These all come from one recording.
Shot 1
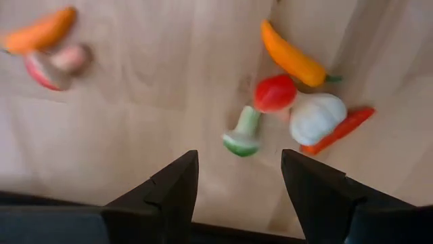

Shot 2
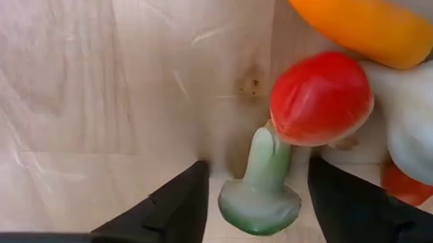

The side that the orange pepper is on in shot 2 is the right.
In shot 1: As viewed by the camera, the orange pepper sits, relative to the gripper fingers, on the right.
